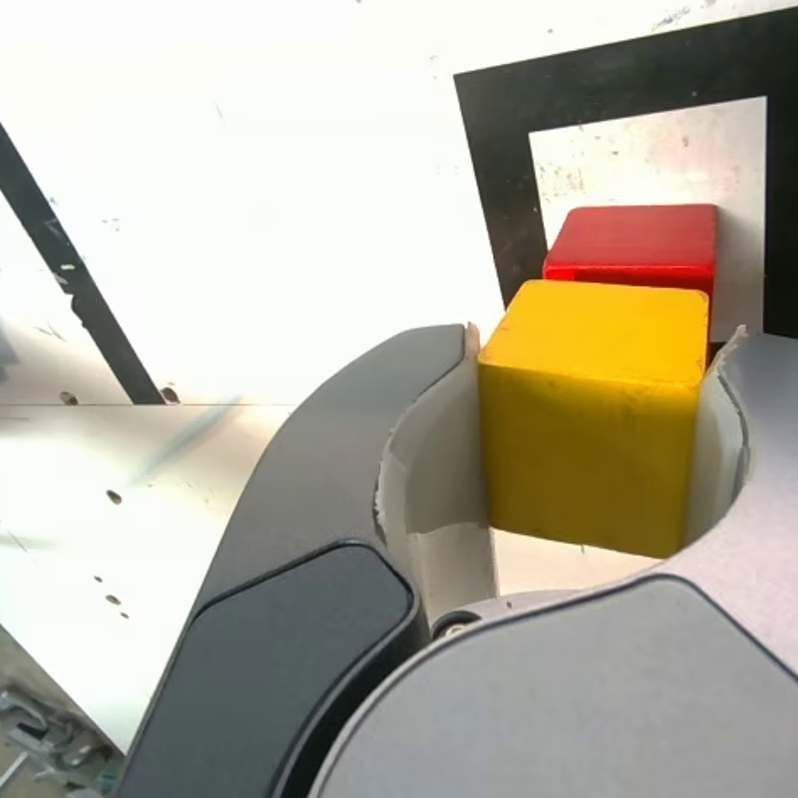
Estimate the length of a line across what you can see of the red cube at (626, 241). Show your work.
Actual span ~ 4.0 cm
Opposite edges: (559, 234), (715, 251)
Apparent span = sqrt((715 - 559)**2 + (251 - 234)**2) = 157 px
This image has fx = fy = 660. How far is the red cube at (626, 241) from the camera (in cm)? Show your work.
Depth = focal length * actual span / apparent span = 660 * 4.0 / 157 = 16.8 cm
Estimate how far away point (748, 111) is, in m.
0.164
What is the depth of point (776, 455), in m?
0.077
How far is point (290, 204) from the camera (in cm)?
21.8
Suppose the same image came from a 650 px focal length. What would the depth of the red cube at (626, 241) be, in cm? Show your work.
Depth = focal length * actual span / apparent span = 650 * 4.0 / 157 = 16.6 cm
